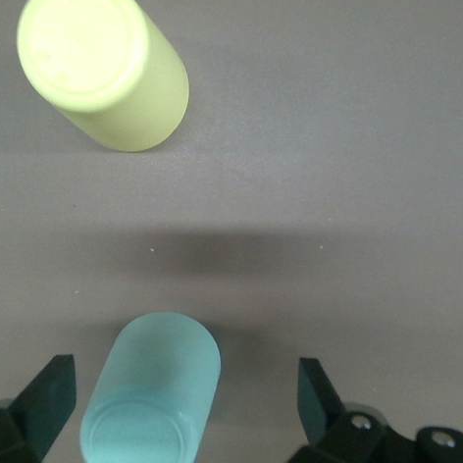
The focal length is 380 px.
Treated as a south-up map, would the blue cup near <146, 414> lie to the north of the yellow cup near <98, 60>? yes
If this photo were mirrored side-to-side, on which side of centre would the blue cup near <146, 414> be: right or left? right
